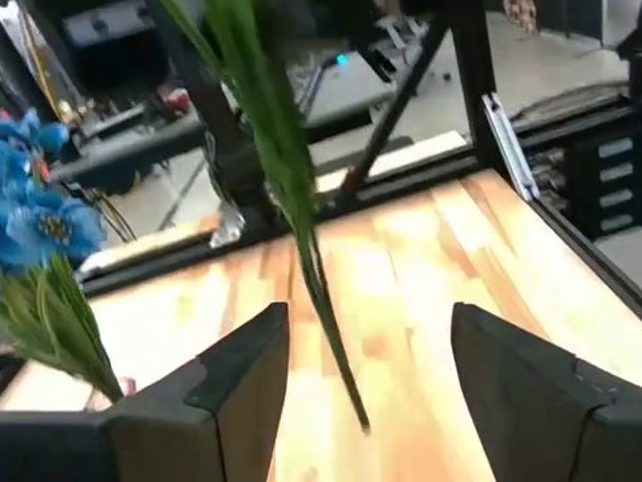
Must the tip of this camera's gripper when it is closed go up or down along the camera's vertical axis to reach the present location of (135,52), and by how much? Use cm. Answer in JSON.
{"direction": "up", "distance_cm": 10.3}

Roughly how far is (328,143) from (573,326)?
69.9 centimetres

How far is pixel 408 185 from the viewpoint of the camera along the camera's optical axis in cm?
64.5

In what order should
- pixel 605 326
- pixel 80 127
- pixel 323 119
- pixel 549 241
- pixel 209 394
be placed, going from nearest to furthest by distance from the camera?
pixel 209 394
pixel 605 326
pixel 549 241
pixel 323 119
pixel 80 127

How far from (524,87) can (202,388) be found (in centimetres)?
341.5

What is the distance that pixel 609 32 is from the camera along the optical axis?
3.16m

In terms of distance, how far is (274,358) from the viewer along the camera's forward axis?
0.284 feet

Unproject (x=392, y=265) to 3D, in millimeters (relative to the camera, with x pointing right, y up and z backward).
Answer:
(86, -30, -517)

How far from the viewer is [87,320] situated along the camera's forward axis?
27.7cm

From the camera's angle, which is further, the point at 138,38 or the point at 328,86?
the point at 328,86

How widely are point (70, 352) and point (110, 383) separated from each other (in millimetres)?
49

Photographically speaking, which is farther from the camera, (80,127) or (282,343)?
(80,127)

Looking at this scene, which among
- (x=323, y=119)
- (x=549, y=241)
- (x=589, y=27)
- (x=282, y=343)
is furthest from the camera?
(x=589, y=27)

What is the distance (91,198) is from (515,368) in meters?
1.14

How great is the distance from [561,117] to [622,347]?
44.2cm

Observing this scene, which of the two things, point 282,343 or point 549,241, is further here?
point 549,241

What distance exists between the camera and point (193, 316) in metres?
0.57

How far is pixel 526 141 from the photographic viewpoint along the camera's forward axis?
2.059 ft

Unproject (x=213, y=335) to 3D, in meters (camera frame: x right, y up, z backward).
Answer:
(-0.129, -0.114, -0.524)

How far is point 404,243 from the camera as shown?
549 mm

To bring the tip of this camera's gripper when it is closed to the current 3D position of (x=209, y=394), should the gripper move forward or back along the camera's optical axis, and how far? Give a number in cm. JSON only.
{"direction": "back", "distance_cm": 4.7}

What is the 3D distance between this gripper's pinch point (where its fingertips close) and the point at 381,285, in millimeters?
389

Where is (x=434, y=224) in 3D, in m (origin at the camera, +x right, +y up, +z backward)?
(0.148, 0.022, -0.562)

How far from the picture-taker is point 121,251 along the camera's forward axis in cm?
82.4

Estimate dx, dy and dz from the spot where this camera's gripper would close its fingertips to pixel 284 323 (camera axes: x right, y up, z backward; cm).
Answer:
(-2.1, 0.2, 1.5)

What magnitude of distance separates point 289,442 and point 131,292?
0.44 metres

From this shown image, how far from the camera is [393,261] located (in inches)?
20.63
